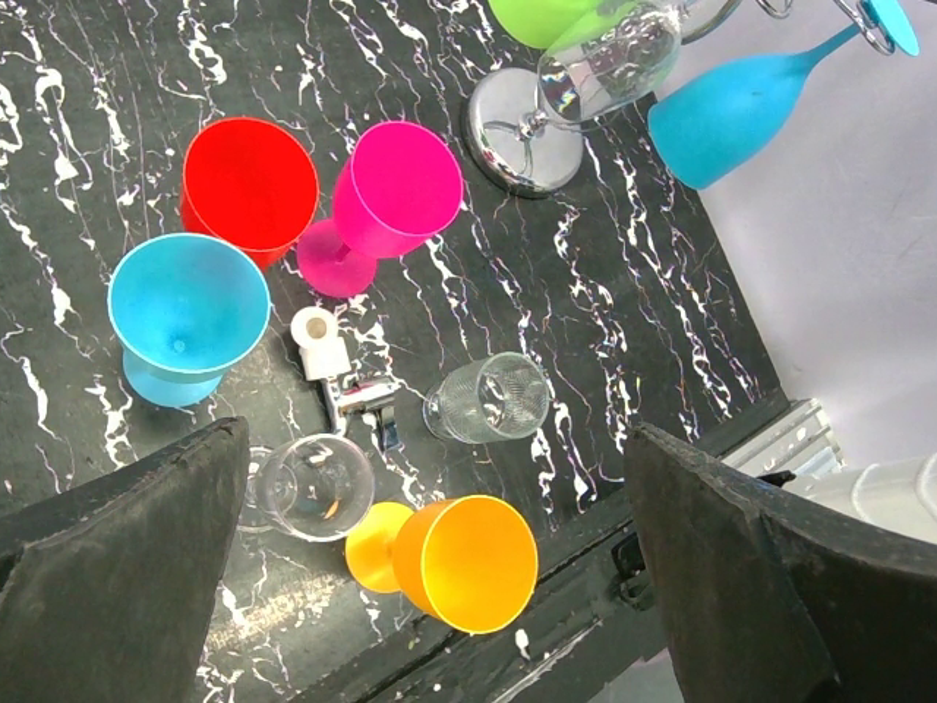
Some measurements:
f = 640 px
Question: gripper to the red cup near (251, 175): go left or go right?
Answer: Left.

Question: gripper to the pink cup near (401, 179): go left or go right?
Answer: Left.

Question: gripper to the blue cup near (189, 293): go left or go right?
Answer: Left.

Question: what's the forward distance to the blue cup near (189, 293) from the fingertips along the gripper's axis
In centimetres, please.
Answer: 21.0 centimetres.

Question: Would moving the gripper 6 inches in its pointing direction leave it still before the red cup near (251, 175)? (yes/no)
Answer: Yes.

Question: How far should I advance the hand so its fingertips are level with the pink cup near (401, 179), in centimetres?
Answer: 32.9 centimetres.

